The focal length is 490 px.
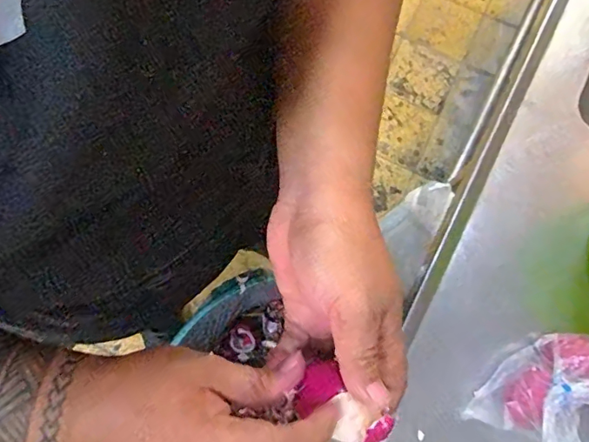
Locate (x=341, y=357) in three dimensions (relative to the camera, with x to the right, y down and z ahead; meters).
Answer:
(0.026, 0.076, 0.289)

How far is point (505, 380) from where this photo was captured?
45.3 cm

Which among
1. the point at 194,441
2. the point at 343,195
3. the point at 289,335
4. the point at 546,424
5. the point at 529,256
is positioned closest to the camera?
the point at 194,441

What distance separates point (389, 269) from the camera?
287 mm

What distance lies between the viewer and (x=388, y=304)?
28.5 centimetres

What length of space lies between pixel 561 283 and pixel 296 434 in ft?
1.231

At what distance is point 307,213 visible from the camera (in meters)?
0.289

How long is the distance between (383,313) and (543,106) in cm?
38.7

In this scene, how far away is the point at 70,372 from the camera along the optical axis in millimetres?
290

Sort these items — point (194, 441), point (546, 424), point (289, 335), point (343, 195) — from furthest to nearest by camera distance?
point (546, 424) > point (289, 335) > point (343, 195) > point (194, 441)

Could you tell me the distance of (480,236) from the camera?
1.754 feet

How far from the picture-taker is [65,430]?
0.279m

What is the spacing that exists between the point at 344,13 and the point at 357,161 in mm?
91

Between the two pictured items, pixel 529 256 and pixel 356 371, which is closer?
pixel 356 371

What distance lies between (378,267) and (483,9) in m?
1.591

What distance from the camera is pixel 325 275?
0.279 meters

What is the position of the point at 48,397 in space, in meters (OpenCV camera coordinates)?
(-0.136, 0.096, 0.280)

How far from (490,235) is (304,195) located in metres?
0.317

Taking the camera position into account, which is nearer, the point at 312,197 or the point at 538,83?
the point at 312,197

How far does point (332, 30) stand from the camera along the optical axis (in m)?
0.288

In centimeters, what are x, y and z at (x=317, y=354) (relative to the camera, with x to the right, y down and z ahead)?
(1.5, 8.7, 34.0)

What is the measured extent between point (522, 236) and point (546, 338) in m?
0.111

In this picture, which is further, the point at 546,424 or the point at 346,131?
the point at 546,424
